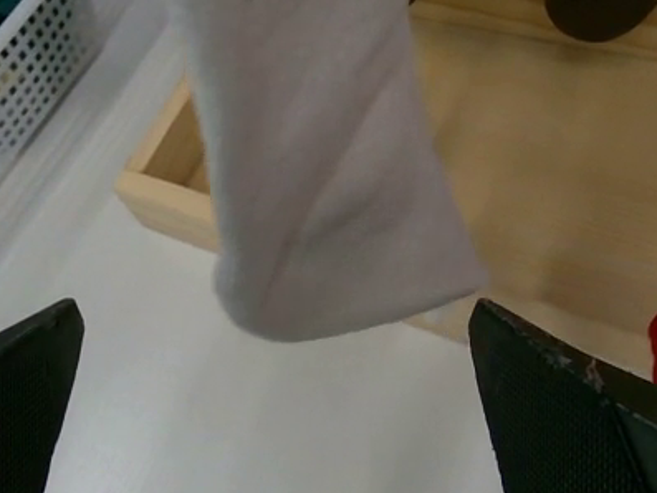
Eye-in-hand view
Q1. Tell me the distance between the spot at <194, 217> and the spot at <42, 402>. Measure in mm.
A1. 252

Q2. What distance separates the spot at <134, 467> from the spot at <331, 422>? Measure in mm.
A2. 113

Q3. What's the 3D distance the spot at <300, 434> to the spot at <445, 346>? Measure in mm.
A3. 92

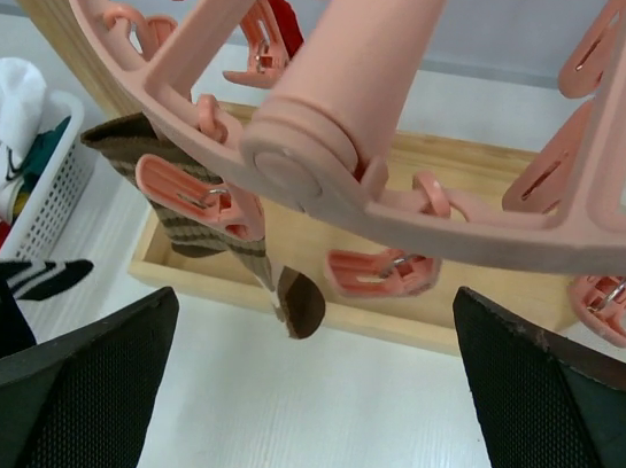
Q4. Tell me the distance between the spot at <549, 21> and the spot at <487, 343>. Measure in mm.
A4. 563

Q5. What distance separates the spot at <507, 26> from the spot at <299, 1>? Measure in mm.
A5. 275

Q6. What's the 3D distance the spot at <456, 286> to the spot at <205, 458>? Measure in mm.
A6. 320

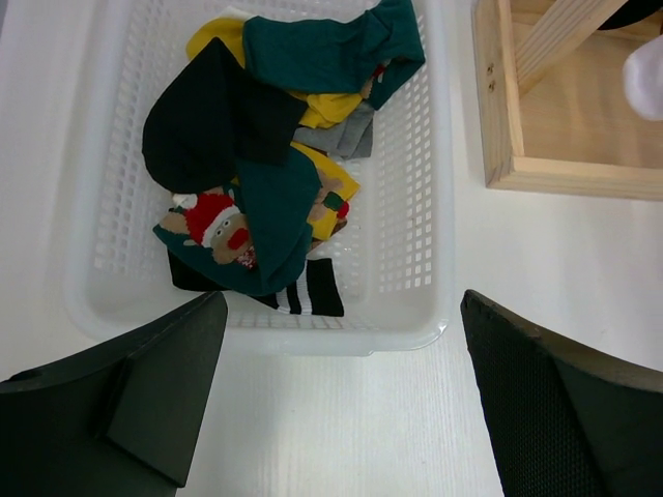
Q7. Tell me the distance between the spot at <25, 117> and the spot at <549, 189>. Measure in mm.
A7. 532

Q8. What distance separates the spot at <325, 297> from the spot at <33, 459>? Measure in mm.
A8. 283

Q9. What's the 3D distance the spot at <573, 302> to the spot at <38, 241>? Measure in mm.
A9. 525

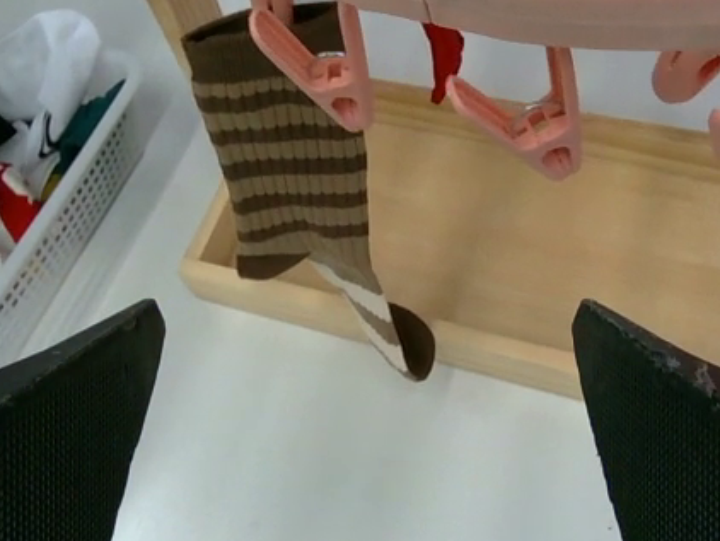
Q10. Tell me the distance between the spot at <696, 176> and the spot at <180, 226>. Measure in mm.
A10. 472

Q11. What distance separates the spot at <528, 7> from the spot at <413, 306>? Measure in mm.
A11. 426

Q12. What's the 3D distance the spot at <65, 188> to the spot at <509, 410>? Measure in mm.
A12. 392

